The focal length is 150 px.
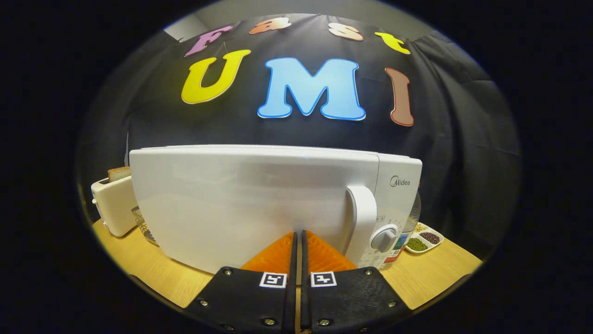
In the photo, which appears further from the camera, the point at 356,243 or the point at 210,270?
the point at 210,270

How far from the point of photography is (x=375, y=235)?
14.7 centimetres

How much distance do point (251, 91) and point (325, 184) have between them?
473 millimetres

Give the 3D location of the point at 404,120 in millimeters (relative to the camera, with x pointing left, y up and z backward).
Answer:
(-393, 227, -444)

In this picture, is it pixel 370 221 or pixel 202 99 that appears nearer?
pixel 370 221

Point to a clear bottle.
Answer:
(410, 227)

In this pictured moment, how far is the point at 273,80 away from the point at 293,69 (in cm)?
8.6

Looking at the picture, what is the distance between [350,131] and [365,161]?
35.7 cm

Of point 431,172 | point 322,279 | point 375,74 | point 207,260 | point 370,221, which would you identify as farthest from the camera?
point 431,172

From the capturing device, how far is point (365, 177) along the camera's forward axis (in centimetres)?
12.8

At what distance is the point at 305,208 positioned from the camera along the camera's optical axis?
0.129 meters

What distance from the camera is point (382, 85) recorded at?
1.346 ft

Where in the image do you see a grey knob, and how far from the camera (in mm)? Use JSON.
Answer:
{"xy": [384, 239], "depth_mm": 145}

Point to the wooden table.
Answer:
[435,273]

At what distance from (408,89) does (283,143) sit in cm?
59.4

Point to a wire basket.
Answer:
(143,227)

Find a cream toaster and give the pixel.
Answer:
(113, 203)

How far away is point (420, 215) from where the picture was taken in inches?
20.15

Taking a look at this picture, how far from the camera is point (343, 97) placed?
0.413 m

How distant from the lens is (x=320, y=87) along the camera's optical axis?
411mm

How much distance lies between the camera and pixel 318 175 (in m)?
0.123

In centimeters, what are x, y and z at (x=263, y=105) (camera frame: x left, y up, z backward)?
(11.8, 24.3, -42.7)

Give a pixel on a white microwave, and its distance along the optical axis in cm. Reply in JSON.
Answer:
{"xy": [260, 203], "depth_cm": 12.4}
